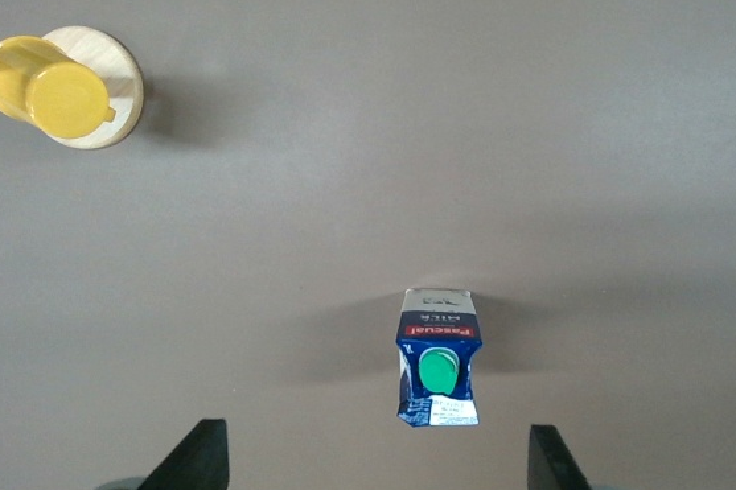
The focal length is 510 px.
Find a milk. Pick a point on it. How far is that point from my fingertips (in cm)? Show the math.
Where the fingertips would meet: pixel (378, 452), depth ≈ 16.4 cm
Milk: pixel (440, 357), depth ≈ 40.6 cm
Ahead = object depth - fingertip depth = 40.6 - 16.4 = 24.2 cm
Right of the fingertips ≈ 3.4 cm
Down from the fingertips ≈ 1.5 cm
Total distance = sqrt(ahead^2 + right^2 + down^2) = sqrt(24.2^2 + 3.4^2 + 1.5^2) = 24.5 cm
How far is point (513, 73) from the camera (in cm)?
56.2
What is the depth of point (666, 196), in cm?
57.9
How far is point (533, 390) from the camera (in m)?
0.619
